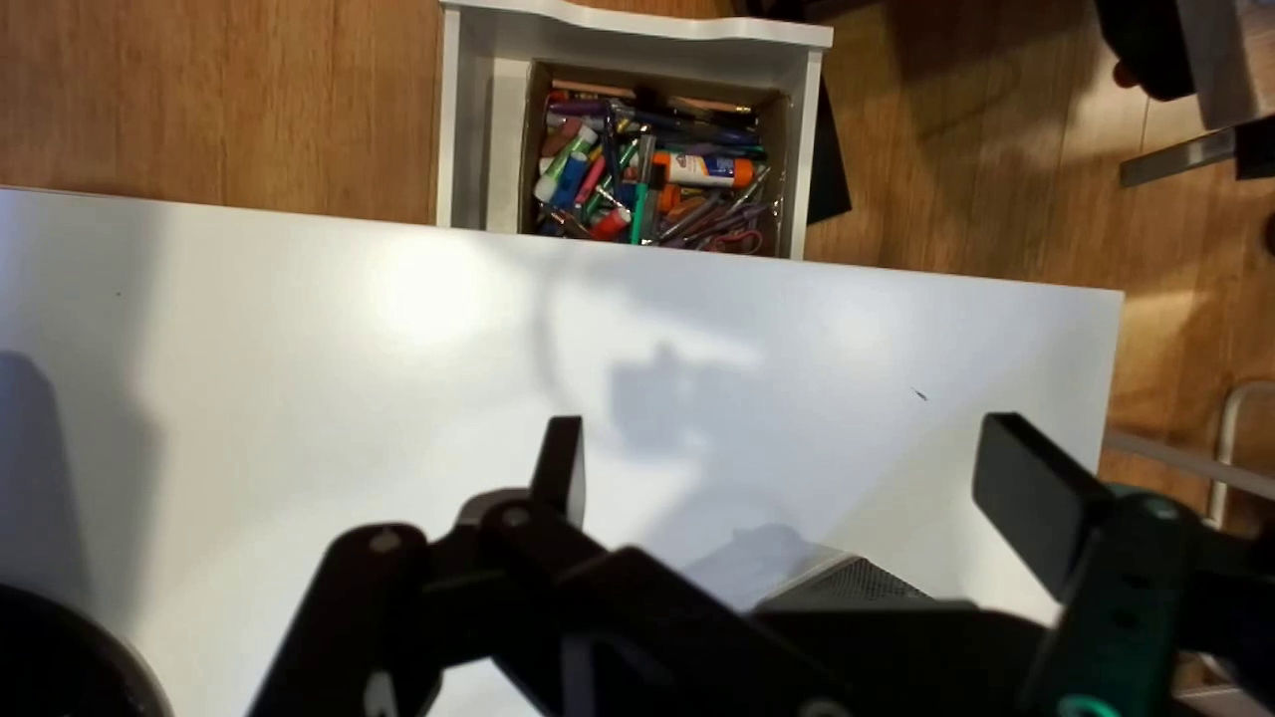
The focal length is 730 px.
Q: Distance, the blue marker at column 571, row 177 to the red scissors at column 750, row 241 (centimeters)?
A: 18.0 centimeters.
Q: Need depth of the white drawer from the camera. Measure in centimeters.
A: 64.3 centimeters.
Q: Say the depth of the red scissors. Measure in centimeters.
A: 70.1 centimeters.
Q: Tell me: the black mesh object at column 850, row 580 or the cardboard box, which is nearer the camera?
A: The black mesh object.
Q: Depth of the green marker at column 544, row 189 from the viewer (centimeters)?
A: 67.4 centimeters.
